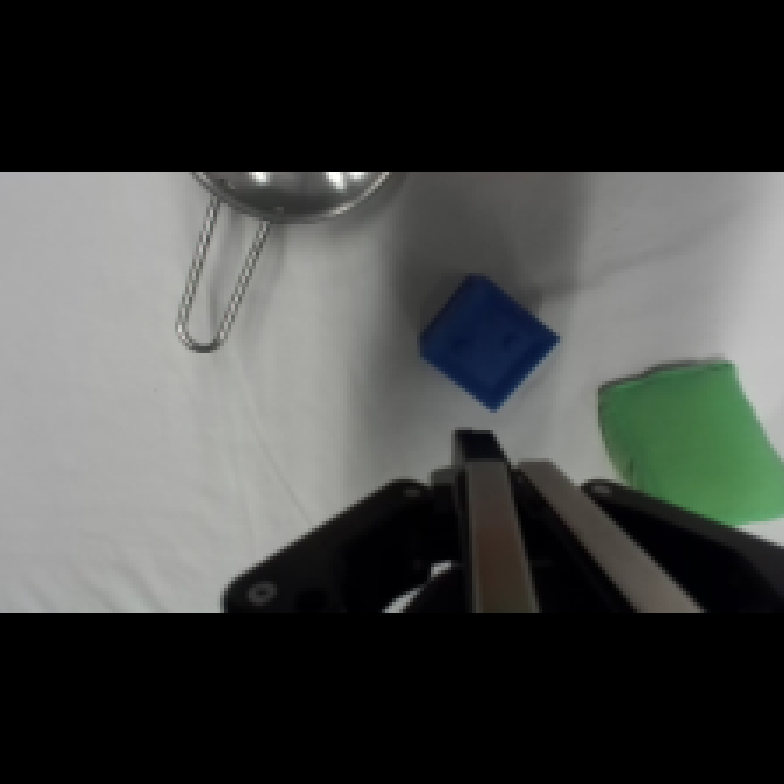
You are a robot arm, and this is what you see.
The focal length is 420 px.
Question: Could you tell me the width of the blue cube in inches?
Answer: 2 in.

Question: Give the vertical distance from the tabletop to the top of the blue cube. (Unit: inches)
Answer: 2 in.

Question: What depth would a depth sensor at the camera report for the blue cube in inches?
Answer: 9 in.

